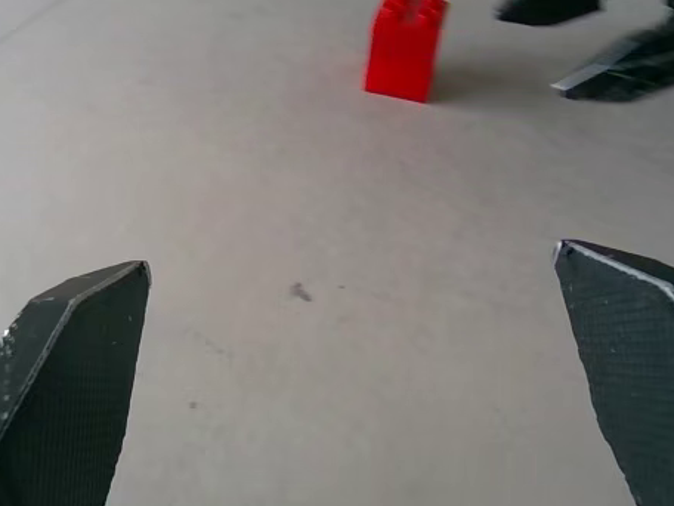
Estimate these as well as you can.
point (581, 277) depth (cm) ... 9.6
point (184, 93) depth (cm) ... 27.8
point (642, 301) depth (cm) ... 8.0
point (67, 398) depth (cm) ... 6.8
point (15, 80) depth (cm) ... 28.2
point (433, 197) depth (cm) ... 24.0
